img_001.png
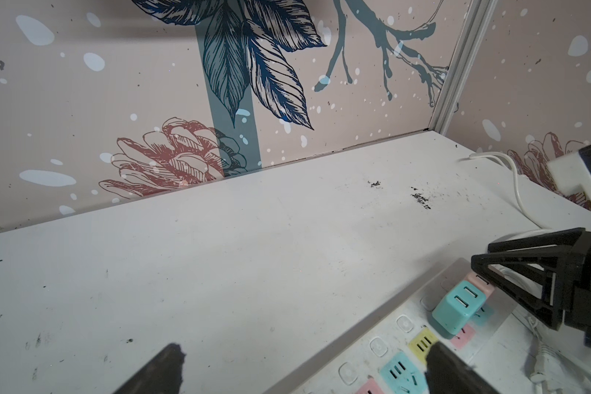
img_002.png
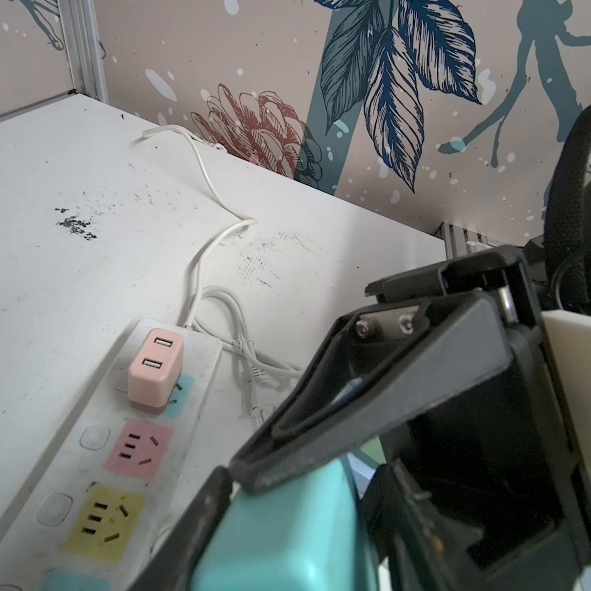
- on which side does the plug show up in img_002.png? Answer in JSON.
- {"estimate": "left"}
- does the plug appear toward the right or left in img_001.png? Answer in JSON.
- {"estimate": "right"}
